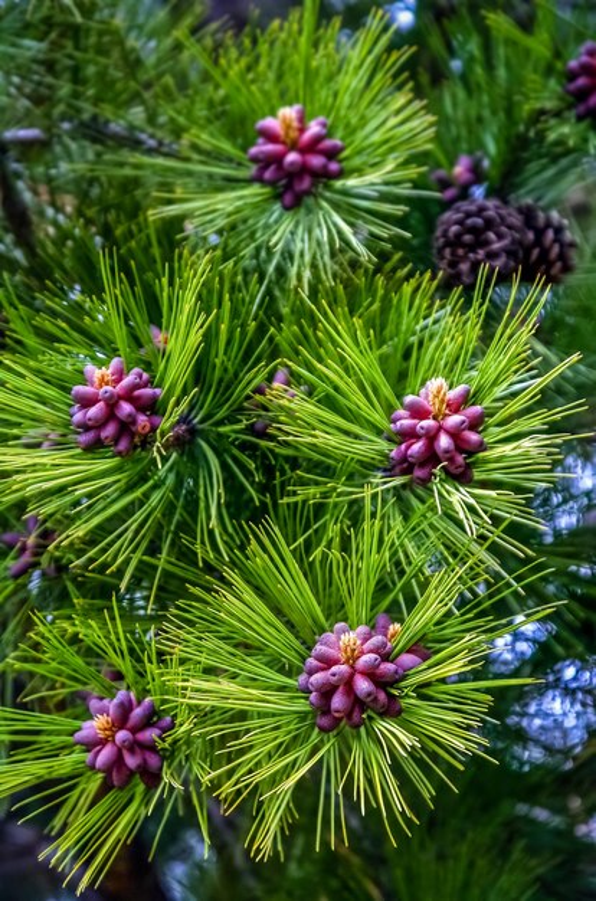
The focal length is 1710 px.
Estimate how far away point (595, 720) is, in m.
1.090
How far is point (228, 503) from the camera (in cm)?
86.9
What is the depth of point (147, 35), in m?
1.171
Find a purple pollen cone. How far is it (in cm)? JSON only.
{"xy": [356, 672], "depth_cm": 73.8}
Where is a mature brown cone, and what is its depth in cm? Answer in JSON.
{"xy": [478, 239], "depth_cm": 94.0}
